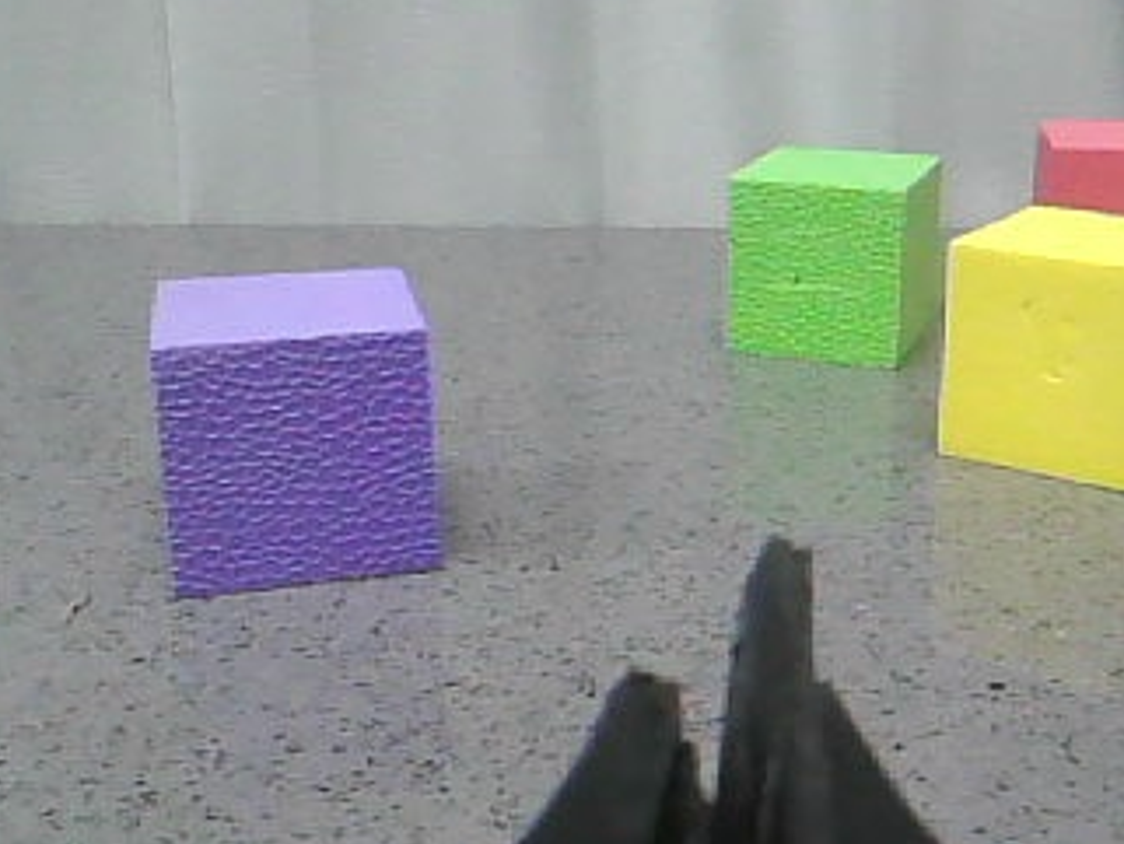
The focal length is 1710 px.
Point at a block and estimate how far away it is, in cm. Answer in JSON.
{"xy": [1083, 313], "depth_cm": 44.9}
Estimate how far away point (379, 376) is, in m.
0.387
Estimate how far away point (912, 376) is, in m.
0.554
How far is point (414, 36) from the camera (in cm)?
72.6
